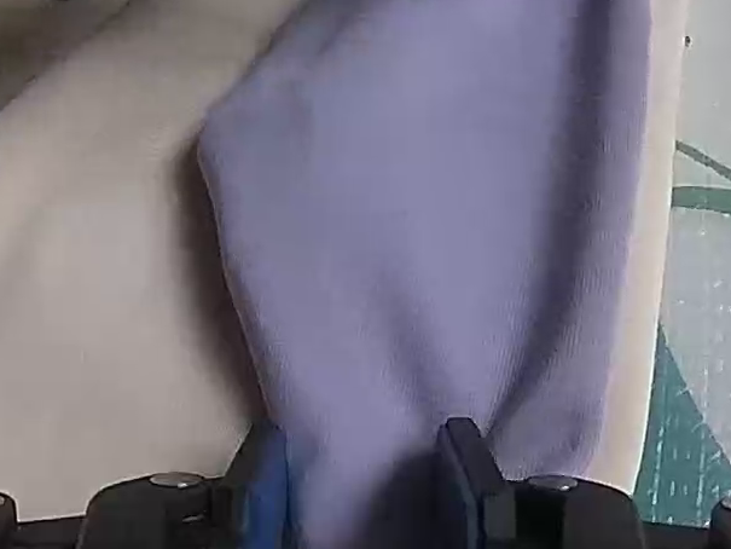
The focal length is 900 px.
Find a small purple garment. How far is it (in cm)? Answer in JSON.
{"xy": [421, 173], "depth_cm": 19.2}
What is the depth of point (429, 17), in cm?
22.4
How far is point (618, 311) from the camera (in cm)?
15.6
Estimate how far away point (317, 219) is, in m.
0.187
